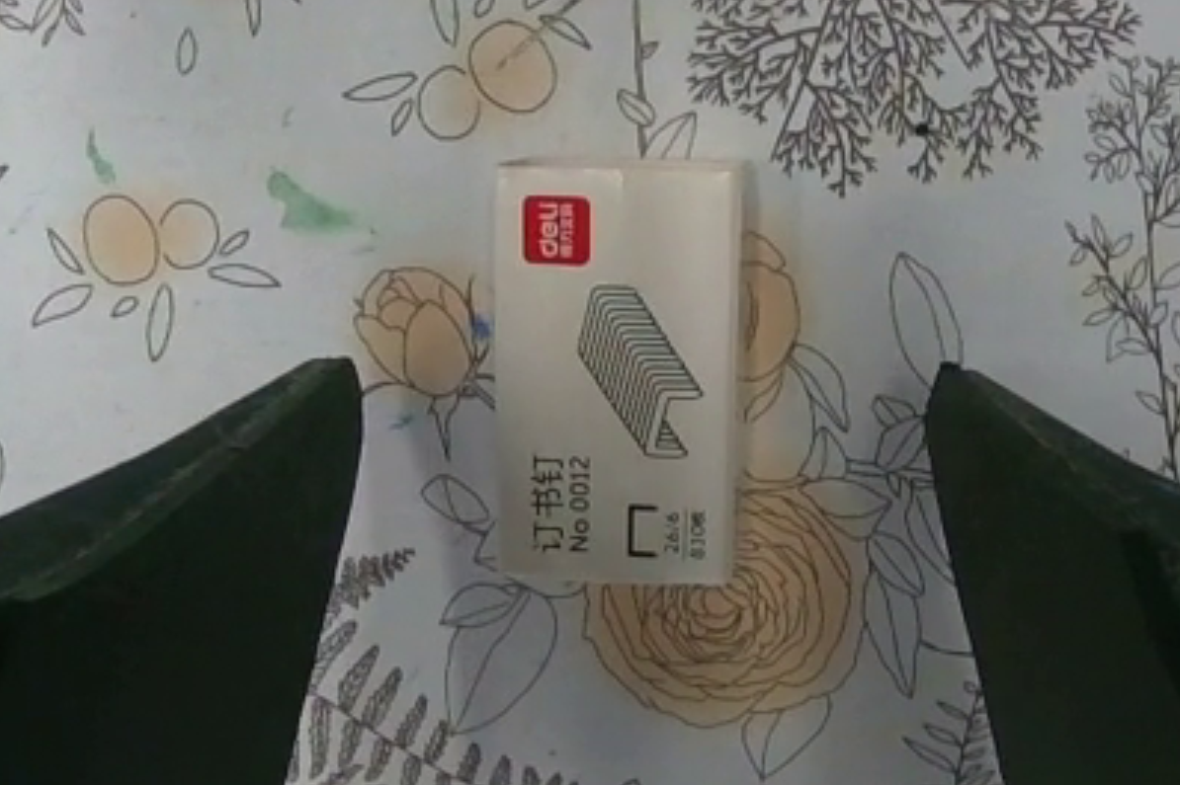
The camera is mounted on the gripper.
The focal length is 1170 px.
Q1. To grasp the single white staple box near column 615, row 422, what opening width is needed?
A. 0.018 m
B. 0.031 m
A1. B

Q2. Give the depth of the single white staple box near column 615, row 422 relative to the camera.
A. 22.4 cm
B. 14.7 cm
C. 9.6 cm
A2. B

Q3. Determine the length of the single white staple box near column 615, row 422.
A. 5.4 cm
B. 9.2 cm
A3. A

